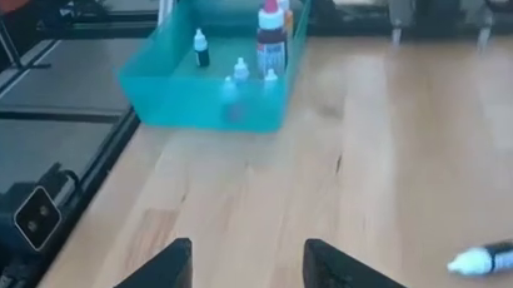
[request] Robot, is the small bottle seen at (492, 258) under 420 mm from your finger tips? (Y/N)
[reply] Y
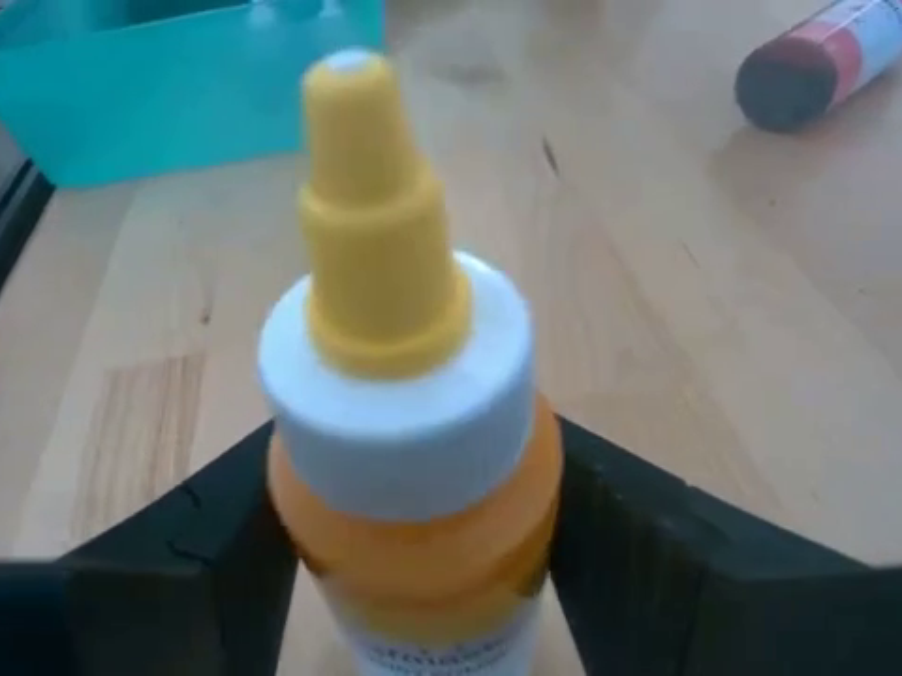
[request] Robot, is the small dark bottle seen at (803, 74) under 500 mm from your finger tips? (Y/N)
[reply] Y
